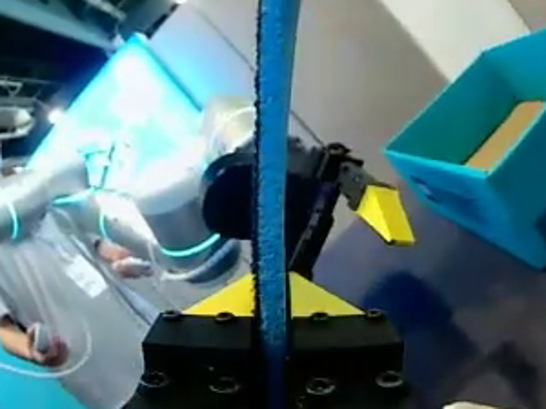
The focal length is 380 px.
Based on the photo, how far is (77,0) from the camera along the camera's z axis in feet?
16.373

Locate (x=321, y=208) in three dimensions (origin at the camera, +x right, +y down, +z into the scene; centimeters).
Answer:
(3.8, 0.3, 30.6)

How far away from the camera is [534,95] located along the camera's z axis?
573 millimetres

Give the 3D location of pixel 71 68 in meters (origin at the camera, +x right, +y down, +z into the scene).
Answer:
(-3.621, -2.292, 5.851)

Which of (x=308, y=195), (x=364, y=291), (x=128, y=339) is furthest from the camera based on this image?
(x=128, y=339)

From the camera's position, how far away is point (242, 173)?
290 mm

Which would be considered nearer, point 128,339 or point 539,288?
point 539,288

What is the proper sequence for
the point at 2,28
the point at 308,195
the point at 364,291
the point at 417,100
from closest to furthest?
the point at 308,195, the point at 364,291, the point at 417,100, the point at 2,28

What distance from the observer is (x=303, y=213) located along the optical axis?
12.28 inches

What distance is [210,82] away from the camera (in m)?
1.912

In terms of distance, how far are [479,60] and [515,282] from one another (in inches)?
18.14

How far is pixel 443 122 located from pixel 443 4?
4.026 feet

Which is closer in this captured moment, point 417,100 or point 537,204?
point 537,204

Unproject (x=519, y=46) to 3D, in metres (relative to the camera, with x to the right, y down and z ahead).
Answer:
(0.416, -0.245, 0.504)

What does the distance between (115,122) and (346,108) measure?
1122 millimetres

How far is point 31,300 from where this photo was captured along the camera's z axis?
2.275 feet

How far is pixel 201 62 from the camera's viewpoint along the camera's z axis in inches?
73.99

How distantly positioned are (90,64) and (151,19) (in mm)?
1405

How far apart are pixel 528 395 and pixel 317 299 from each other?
287mm

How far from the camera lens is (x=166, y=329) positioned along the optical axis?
0.084 metres

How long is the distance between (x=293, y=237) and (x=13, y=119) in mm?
6930

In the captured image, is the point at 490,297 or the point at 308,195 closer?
the point at 308,195

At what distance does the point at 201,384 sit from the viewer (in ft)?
0.248
